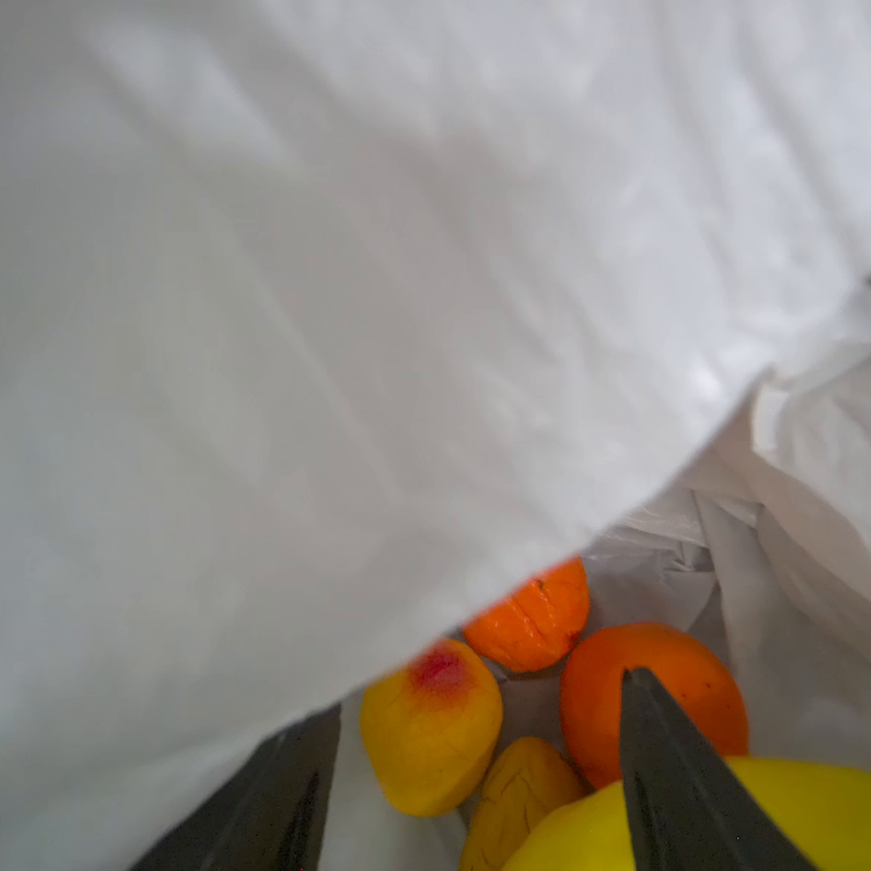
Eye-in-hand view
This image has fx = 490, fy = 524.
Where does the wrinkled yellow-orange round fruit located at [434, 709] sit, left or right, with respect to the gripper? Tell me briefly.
Left!

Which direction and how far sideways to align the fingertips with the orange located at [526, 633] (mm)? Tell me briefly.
25 millimeters to the right, more or less.

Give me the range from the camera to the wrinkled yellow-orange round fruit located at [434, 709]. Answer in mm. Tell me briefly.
That's 206 millimeters.

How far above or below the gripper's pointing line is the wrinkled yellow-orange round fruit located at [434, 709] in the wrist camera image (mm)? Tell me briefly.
Looks like 107 millimeters down.

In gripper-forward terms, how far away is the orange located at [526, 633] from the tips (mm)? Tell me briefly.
Close to 91 millimeters.

